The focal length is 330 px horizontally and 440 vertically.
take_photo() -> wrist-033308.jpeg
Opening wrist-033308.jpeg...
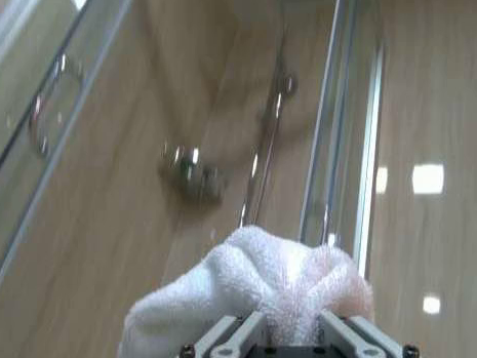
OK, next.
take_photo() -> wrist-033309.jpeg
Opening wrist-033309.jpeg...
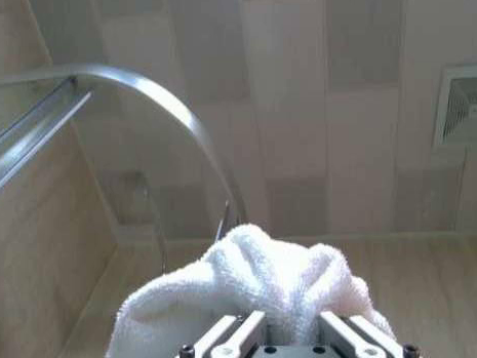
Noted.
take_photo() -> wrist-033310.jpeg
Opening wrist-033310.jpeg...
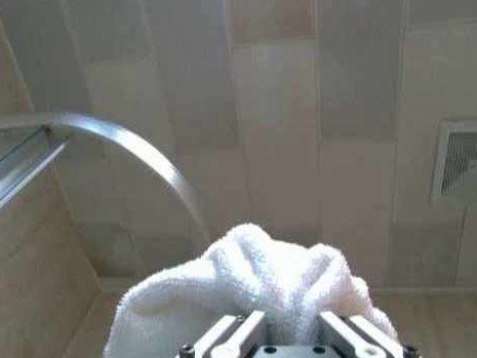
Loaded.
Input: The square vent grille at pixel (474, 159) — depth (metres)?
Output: 1.25
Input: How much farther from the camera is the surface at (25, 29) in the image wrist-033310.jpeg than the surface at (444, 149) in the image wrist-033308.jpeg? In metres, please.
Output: 0.36
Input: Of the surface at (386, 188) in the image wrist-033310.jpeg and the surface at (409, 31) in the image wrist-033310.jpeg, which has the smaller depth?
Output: surface at (409, 31) in the image wrist-033310.jpeg
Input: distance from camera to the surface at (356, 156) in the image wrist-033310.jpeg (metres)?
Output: 1.35
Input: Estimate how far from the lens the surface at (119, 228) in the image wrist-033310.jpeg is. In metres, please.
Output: 1.33
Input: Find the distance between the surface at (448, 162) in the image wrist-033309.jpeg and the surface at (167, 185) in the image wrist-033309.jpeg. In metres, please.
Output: 1.37
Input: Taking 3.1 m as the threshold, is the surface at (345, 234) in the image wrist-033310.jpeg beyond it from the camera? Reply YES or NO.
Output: NO.
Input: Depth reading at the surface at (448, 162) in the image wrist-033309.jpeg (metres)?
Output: 1.44
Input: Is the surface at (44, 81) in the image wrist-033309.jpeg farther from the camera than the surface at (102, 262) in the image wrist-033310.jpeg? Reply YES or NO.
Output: NO.
